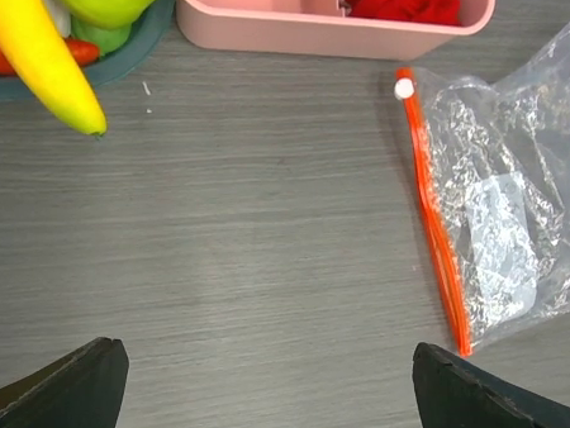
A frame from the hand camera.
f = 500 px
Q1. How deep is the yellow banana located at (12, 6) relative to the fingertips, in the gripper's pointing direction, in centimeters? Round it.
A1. 20 centimeters

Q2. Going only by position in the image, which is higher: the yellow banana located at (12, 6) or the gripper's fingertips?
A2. the yellow banana located at (12, 6)

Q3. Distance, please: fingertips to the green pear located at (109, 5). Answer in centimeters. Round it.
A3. 25 centimeters

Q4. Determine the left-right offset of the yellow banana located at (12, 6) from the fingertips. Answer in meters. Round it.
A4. 0.13 meters left

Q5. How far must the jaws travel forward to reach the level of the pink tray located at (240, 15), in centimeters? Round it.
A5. 26 centimeters

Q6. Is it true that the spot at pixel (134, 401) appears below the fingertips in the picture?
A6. yes

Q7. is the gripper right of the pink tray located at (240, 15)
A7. yes

